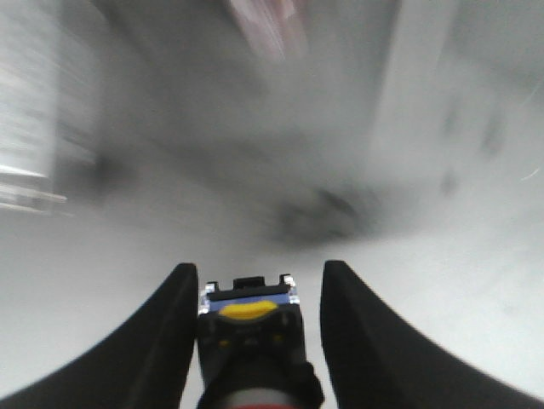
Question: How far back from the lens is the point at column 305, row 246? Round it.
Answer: That's 0.20 m.

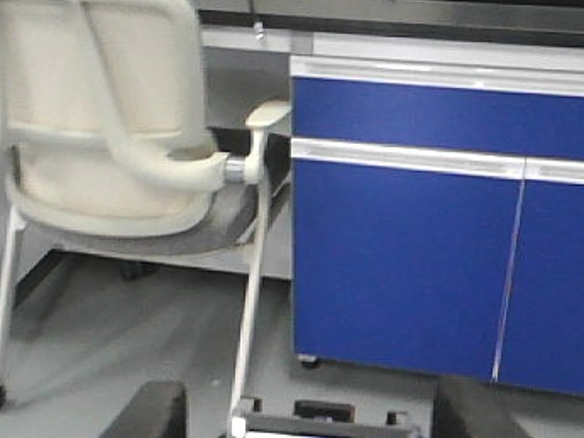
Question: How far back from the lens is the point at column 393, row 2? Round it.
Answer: That's 1.40 m.

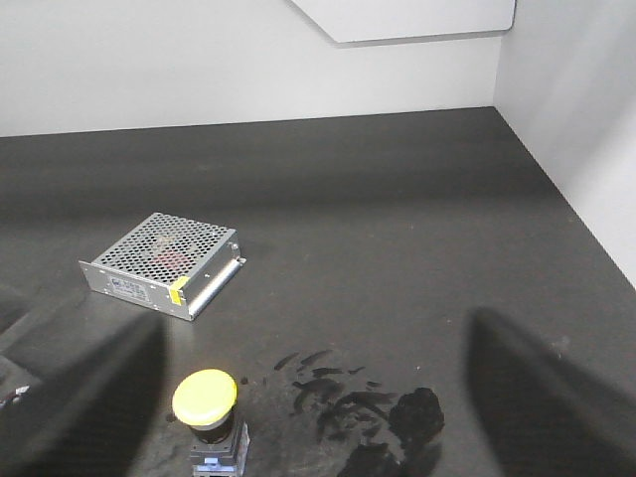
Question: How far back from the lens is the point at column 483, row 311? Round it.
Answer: That's 0.44 m.

